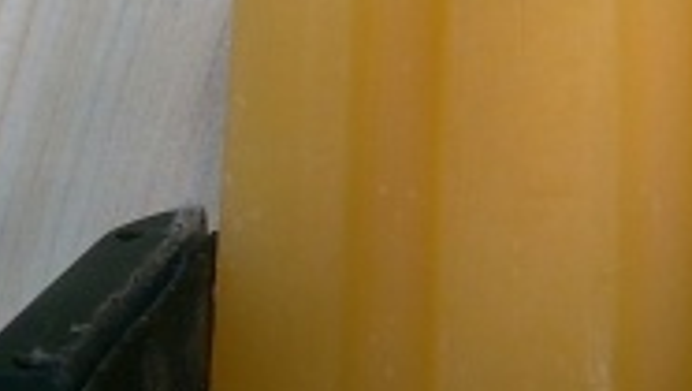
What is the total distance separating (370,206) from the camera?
7.6 cm

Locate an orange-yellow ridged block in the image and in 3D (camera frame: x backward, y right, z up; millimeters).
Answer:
(526, 221), at (-72, 17, -2)

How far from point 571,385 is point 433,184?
22 mm

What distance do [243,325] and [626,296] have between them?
36mm

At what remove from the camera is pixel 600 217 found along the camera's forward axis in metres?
0.072

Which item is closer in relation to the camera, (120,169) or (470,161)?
(470,161)

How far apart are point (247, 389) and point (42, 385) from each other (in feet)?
0.062

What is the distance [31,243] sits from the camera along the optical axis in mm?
132

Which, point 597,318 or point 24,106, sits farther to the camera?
point 24,106

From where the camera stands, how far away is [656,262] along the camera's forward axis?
72mm

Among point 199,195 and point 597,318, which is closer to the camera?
point 597,318

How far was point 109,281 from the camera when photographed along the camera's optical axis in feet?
0.262

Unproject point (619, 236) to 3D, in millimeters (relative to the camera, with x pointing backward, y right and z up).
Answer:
(-72, 25, -4)

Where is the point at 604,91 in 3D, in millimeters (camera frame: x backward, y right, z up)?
(-73, 24, 10)

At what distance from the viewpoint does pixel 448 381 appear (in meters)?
0.072

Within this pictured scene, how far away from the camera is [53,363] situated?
0.067 metres

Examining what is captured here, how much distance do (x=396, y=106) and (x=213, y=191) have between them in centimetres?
5.7

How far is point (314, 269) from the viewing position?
7.6 cm
